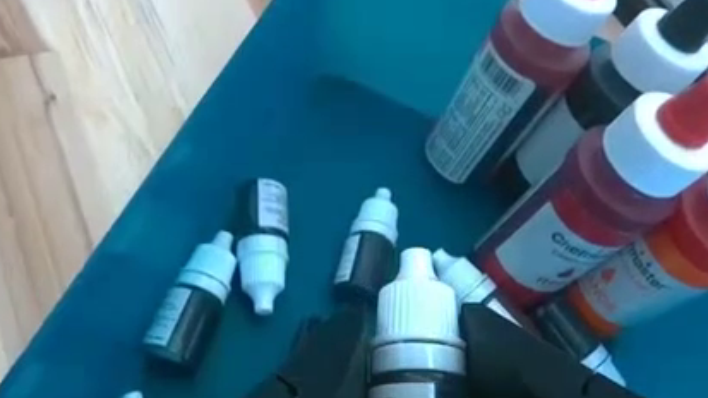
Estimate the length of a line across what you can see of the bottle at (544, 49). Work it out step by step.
Physical size ≈ 3.2 cm
Endpoints: (497, 21), (579, 69)
Size in the image = sqrt((579 - 497)^2 + (69 - 21)^2) = 95 px
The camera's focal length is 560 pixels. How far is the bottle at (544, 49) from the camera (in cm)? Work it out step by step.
Distance = focal length * physical size / size in the image = 560 * 3.2 / 95 = 18.9 cm
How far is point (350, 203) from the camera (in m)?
0.226
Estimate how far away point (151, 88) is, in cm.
23.1
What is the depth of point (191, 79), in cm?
23.8
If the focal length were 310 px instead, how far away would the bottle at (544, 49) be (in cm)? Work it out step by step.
Distance = focal length * physical size / size in the image = 310 * 3.2 / 95 = 10.4 cm
